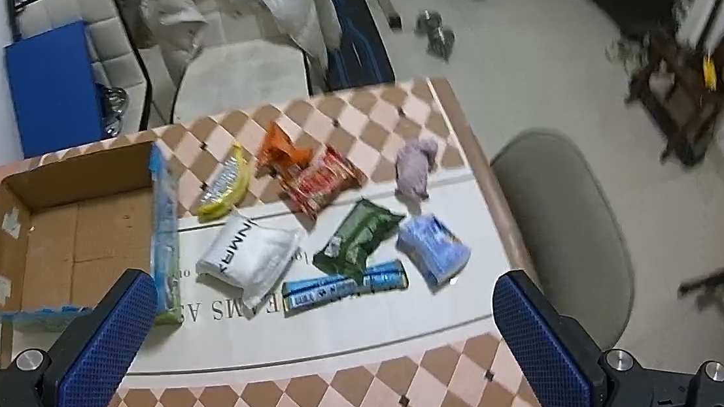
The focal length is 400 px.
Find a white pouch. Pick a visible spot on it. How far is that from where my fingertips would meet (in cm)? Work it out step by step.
Where the fingertips would meet: pixel (331, 267), depth ≈ 12.9 cm
White pouch: pixel (249, 251), depth ≈ 51.8 cm
Forward = object depth - fingertip depth = 51.8 - 12.9 = 38.9 cm
Right of the fingertips ≈ -10.5 cm
Down from the fingertips ≈ 9.0 cm
Straight-line distance = √(forward² + right² + down²) = √(38.9² + (-10.5)² + 9.0²) = 41.3 cm
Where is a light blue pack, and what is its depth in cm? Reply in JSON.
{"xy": [431, 248], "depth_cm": 52.7}
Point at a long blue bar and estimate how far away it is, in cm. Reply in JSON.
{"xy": [343, 287], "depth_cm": 52.1}
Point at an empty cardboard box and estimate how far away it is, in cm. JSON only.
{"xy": [72, 243], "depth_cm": 57.9}
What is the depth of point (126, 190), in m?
0.630
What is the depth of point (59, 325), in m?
0.458
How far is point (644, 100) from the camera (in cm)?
158.9
